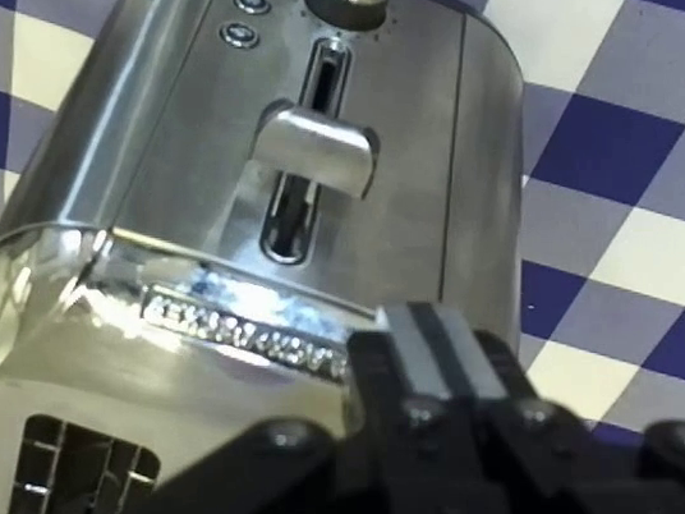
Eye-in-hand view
In real life, the toaster lever at pixel (318,147) is about 1.1 inches long.
From where the picture was taken, the toaster lever at pixel (318,147) is about 8.7 inches away.
Measured across, the toaster lever at pixel (318,147) comes to 0.6 inches.
